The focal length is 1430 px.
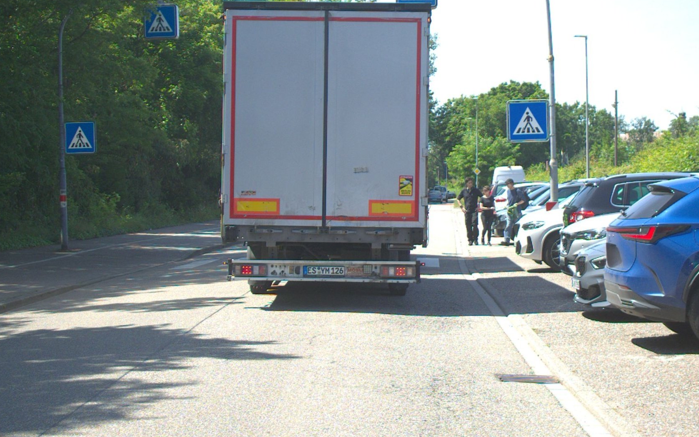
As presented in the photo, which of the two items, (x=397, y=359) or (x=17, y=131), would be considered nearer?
(x=397, y=359)

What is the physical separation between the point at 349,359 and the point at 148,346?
2.21 metres

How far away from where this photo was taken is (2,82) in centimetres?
3189

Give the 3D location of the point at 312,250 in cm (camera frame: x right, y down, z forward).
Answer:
(-53, 46, 2069)

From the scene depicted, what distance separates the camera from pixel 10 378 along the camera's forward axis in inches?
457

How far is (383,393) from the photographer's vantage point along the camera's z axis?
10.8 m

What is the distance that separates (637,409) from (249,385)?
116 inches

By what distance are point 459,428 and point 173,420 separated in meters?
1.85

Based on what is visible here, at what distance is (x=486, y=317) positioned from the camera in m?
17.2

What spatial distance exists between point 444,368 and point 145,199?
39856 mm

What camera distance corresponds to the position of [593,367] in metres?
12.5

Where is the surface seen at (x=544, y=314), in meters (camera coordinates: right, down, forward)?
(2.37, 1.16, 17.39)

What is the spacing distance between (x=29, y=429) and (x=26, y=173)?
2727cm

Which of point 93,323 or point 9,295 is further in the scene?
point 9,295

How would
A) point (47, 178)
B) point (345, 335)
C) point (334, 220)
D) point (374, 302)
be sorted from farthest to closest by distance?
point (47, 178)
point (374, 302)
point (334, 220)
point (345, 335)

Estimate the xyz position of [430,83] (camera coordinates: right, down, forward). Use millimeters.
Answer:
(977, -1614, 17197)

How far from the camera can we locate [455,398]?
10.8 meters

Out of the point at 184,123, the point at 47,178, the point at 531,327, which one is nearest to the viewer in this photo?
the point at 531,327

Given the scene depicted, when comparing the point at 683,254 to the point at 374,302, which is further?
the point at 374,302

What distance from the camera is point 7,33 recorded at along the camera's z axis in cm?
3611

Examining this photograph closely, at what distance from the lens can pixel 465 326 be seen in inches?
659

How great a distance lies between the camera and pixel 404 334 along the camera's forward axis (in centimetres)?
1508

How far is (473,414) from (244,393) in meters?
1.73
